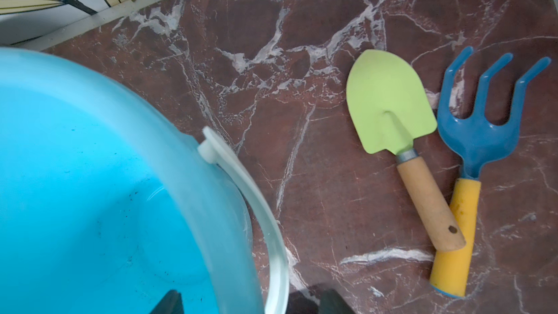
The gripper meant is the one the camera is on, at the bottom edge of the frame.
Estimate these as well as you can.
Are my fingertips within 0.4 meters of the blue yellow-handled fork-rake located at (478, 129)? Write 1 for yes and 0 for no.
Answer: 1
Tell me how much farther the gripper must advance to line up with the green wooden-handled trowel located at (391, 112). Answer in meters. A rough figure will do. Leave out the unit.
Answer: 0.17
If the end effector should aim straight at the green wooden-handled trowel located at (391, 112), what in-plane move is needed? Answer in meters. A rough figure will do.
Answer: right 0.14, up 0.04
